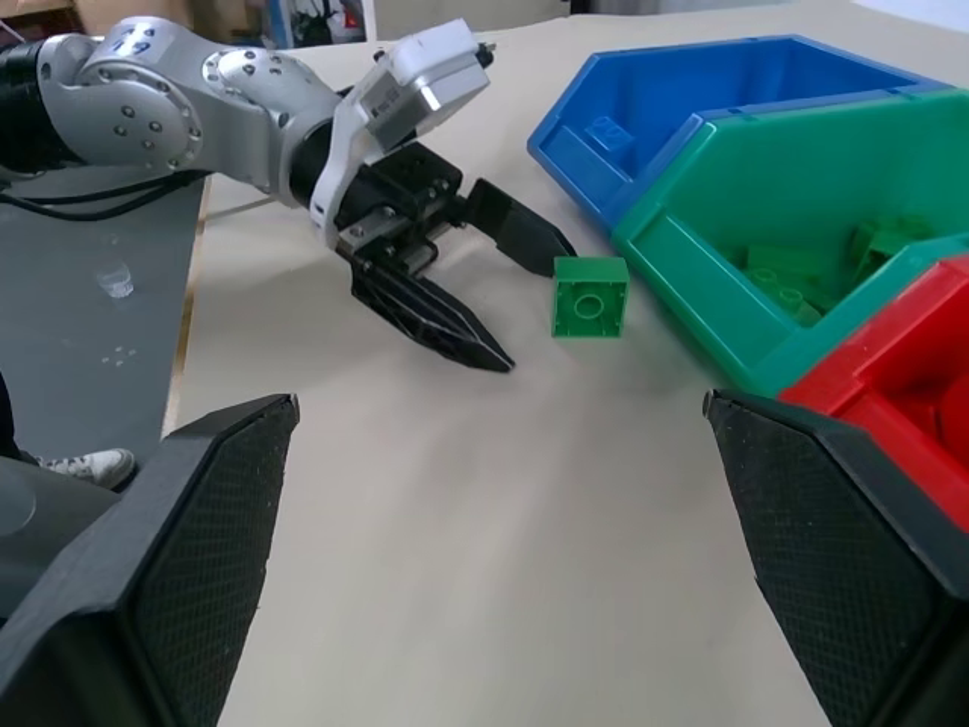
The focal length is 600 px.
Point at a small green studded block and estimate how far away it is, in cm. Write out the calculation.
Location: (591, 283)
Endpoints: (591, 258), (591, 336)
Size in the image = 336 − 258 = 78 px
Real size ≈ 3.7 cm
Depth = focal length × real size / size in the image = 600 × 3.7 / 78 = 28.5 cm
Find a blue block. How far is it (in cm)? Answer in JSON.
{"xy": [633, 106], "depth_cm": 37.5}
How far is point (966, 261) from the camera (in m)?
0.183
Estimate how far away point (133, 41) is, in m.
0.269
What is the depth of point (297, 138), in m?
0.283
